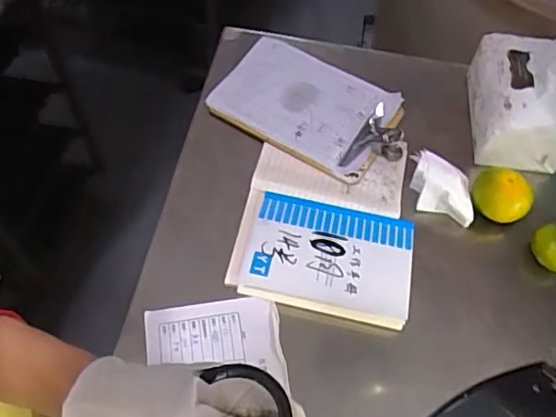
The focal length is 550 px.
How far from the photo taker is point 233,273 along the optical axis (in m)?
0.568

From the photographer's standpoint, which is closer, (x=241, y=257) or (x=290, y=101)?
(x=241, y=257)

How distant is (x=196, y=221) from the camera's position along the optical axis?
622 mm

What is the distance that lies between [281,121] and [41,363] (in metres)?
0.439

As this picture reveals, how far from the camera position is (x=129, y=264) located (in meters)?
1.280

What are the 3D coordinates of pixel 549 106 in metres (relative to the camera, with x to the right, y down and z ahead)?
(0.293, -0.110, 0.597)

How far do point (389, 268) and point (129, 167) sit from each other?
905 millimetres

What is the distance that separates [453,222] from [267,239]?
220 millimetres

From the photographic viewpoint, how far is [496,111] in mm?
621

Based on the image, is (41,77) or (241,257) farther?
(41,77)

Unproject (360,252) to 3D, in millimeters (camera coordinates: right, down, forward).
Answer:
(87, 46, 582)

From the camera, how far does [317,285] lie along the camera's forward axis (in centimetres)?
55.4

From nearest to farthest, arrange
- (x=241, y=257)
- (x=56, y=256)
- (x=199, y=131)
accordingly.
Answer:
(x=241, y=257)
(x=199, y=131)
(x=56, y=256)

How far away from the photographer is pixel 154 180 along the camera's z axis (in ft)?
4.311

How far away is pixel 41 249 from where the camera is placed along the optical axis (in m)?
1.234

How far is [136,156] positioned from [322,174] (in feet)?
2.538

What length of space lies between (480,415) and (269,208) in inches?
15.39

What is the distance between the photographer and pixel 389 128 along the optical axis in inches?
26.37

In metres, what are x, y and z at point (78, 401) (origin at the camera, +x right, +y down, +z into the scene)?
(-0.095, 0.092, 0.264)

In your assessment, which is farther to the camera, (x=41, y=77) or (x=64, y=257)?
(x=64, y=257)

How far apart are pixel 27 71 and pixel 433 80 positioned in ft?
2.556

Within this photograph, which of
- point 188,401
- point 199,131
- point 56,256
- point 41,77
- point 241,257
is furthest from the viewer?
point 56,256

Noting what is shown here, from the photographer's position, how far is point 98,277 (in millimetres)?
1285
